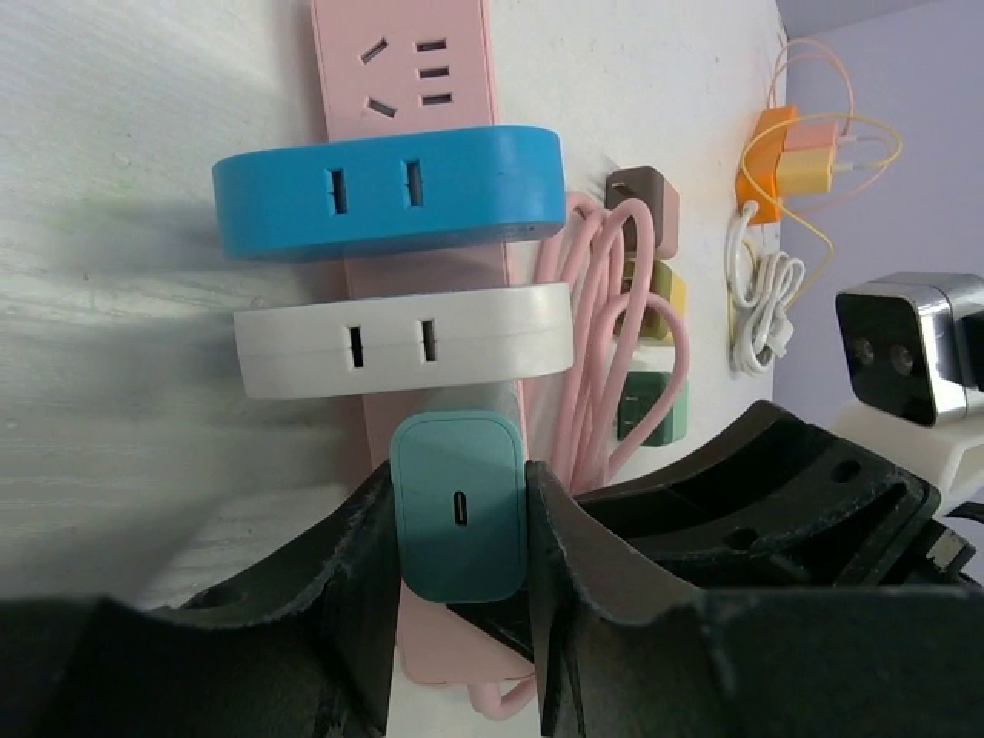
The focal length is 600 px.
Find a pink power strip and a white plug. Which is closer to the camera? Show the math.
Pink power strip: at (403, 62), depth ≈ 14.6 cm
White plug: at (403, 339), depth ≈ 10.9 cm
Comparison: 10.9 < 14.6
Answer: white plug
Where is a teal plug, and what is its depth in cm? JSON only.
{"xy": [460, 505], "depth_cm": 12.6}
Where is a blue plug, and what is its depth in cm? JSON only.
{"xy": [385, 188], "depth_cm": 10.2}
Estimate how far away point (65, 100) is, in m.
0.115
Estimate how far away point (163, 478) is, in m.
0.132
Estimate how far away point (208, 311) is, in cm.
13.9
